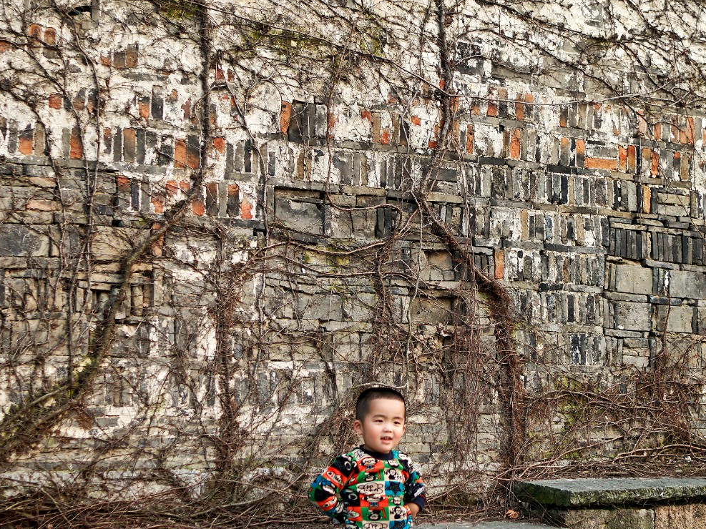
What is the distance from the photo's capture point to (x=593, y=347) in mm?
5053

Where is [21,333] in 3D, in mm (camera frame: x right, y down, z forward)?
(-1182, 245, 4169)

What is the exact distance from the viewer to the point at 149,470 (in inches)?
166

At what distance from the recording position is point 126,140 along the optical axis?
438 centimetres

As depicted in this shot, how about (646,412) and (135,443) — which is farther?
(646,412)

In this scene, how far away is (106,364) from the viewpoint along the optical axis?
4.24m

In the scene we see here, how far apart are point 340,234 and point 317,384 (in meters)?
0.62

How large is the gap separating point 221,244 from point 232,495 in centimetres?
96

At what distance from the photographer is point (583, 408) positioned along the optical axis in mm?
5034

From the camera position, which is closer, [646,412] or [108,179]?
[108,179]

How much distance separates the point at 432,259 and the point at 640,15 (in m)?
1.71

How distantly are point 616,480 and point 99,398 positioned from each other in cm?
207

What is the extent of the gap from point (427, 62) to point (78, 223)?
65.1 inches

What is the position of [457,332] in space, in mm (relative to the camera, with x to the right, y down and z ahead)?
(449, 292, 4776)

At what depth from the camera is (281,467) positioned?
4.43 metres

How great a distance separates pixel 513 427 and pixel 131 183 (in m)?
1.91

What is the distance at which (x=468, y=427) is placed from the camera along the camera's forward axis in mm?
4764

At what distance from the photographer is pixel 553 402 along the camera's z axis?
4968 mm

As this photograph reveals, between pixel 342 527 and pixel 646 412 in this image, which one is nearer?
pixel 342 527

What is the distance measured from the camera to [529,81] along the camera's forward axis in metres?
5.09

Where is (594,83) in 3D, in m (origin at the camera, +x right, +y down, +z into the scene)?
(1.15, -0.86, 5.22)
